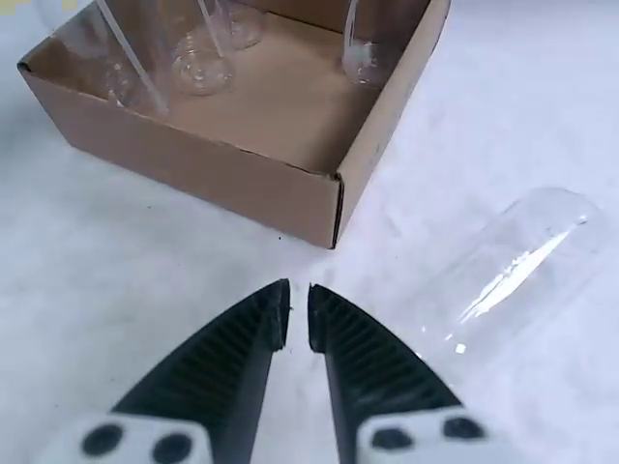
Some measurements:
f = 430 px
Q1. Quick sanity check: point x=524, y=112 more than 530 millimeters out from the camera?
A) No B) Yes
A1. A

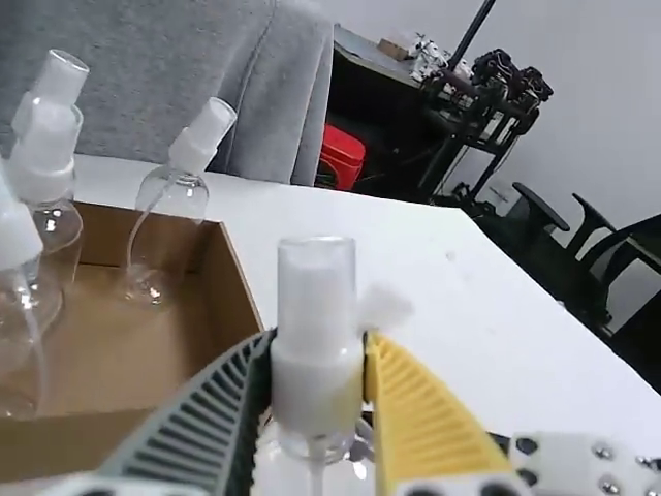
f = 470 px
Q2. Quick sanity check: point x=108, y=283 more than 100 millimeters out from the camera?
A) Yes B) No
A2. A

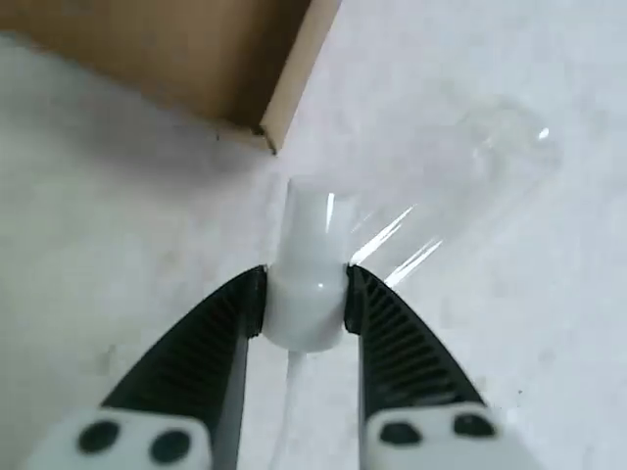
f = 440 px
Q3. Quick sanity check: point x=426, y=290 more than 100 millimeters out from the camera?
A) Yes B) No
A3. A

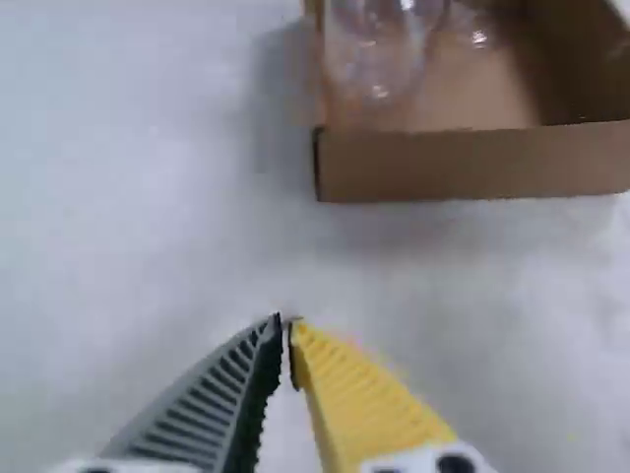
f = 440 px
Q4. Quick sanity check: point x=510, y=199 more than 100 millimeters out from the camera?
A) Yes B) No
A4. A

